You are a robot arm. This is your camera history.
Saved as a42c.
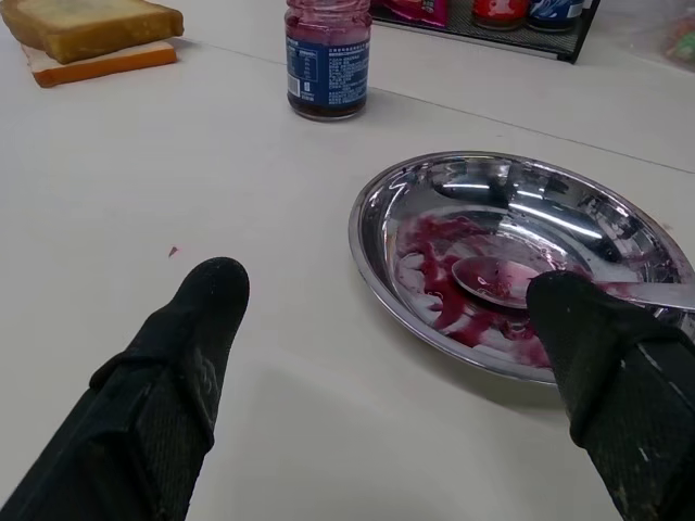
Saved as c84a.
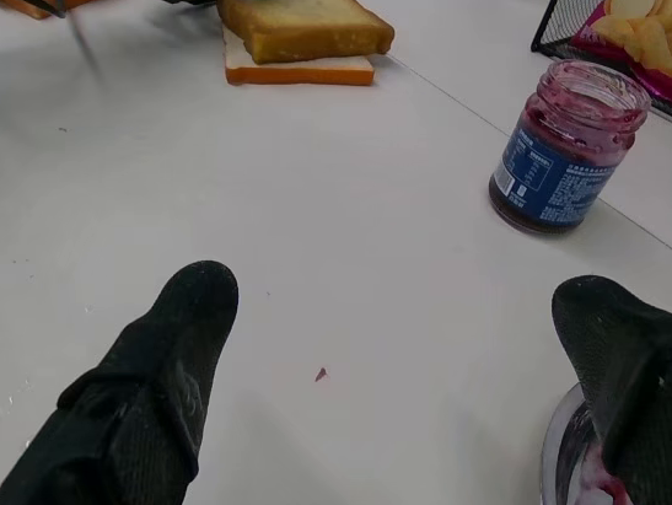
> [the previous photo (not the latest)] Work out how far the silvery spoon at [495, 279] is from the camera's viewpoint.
approx. 187 mm
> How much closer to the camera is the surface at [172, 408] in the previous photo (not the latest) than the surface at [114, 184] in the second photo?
189 mm
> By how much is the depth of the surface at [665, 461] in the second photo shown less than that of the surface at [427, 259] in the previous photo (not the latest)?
127 mm
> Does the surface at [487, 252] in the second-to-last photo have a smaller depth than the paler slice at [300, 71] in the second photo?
yes
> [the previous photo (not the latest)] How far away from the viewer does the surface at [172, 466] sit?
approx. 65 mm
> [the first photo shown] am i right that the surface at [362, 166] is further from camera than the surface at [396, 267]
yes
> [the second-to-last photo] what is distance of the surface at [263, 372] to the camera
approx. 155 mm
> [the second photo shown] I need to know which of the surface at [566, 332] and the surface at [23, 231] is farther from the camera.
the surface at [23, 231]
